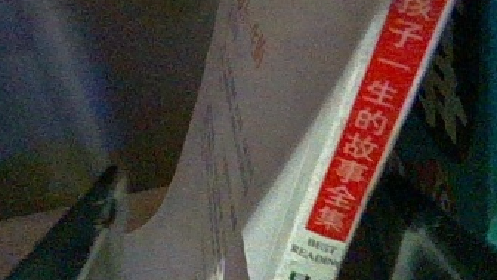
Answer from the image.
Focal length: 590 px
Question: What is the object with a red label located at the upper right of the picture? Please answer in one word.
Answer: Book

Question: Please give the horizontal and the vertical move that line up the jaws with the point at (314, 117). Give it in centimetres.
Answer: 0.7 cm to the right, then 2.4 cm up

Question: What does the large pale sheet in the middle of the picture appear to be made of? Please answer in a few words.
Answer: Thin, flexible paper

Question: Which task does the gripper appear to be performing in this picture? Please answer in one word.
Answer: Grasping

